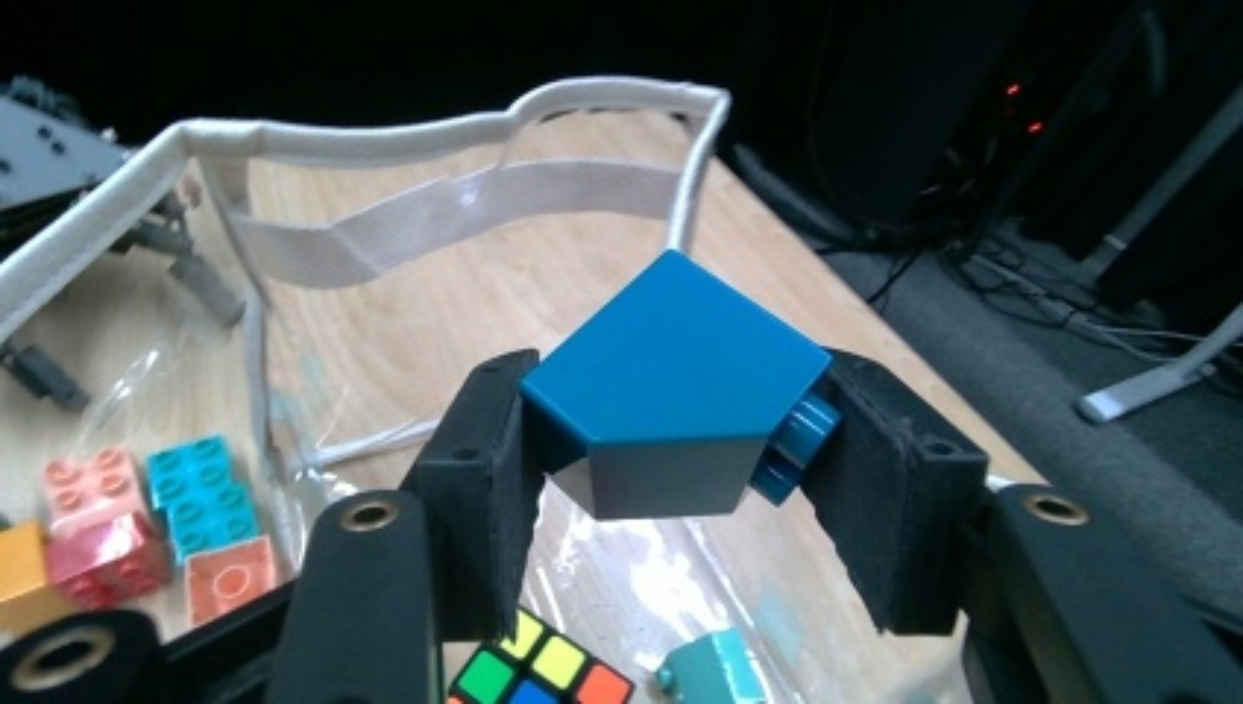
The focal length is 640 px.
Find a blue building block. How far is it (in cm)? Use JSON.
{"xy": [678, 415], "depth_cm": 8.4}
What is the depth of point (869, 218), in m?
1.618
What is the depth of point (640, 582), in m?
0.316
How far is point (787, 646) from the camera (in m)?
0.308
